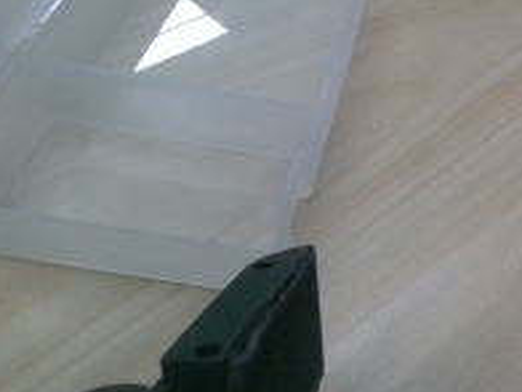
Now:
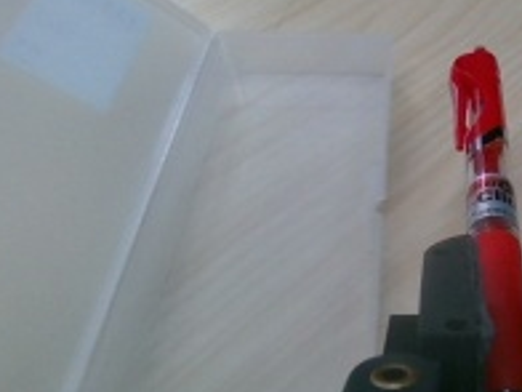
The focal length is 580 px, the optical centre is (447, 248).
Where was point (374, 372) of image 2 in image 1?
on the gripper
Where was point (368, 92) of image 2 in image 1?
out of view
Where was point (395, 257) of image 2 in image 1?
[377, 13]
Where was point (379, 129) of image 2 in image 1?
out of view
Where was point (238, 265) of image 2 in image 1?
out of view
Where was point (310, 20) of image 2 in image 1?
out of view
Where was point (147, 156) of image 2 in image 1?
out of view
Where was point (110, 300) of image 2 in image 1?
out of view
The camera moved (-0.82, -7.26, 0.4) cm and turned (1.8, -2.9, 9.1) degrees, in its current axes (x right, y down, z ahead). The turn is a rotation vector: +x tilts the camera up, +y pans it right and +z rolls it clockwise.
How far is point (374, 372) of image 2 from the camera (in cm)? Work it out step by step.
Same point in image 1: it moves with the camera, so can't triangulate
Depth ≈ 7.2 cm
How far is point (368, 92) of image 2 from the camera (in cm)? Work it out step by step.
Same point in image 1: out of view, so can't triangulate
Depth ≈ 24.7 cm
